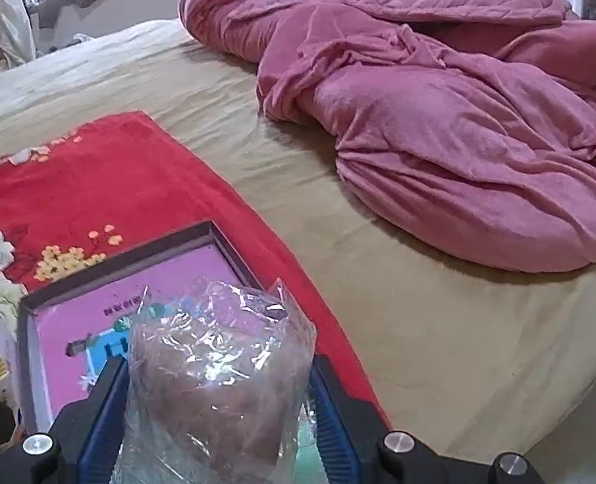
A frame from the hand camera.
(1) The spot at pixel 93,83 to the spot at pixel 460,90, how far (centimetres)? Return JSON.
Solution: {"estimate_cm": 96}
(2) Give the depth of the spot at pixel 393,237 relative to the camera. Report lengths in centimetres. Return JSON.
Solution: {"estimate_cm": 44}
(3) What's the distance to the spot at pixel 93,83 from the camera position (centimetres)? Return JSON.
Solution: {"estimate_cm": 96}
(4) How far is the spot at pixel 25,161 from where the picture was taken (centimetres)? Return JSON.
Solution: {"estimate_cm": 59}
